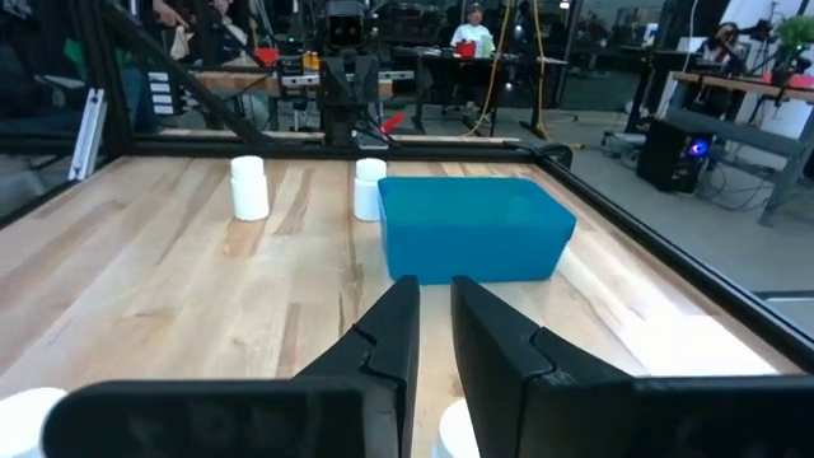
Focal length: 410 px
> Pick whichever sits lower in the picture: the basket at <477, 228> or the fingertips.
the fingertips
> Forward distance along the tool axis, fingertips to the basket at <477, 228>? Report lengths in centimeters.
about 26.1 cm
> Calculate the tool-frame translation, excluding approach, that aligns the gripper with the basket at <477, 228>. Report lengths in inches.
2.3 in to the right and 3.1 in down
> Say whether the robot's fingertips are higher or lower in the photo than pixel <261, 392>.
higher
